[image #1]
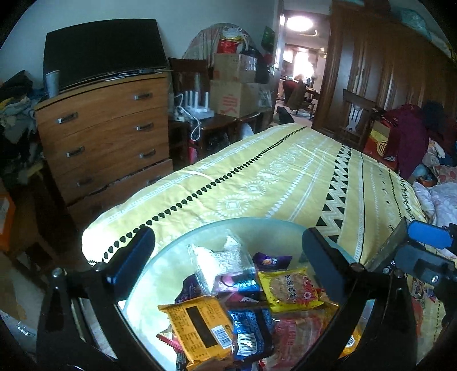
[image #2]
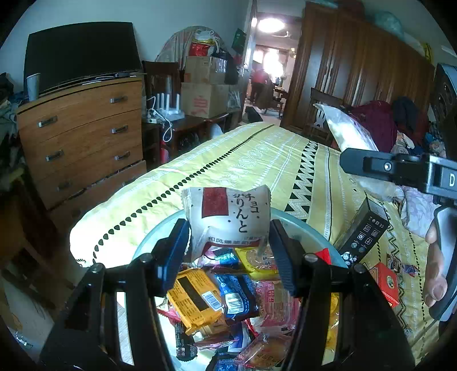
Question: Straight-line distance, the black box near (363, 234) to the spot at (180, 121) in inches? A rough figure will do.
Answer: ~55 in

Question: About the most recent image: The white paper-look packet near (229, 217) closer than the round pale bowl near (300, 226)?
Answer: Yes

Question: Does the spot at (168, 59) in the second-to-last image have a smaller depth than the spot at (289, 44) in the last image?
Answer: Yes

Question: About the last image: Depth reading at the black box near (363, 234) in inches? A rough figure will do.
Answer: ~12 in

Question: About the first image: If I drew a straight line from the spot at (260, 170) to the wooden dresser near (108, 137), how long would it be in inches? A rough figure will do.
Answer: ~30 in

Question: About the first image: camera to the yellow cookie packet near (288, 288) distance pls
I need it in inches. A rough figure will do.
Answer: ~8 in

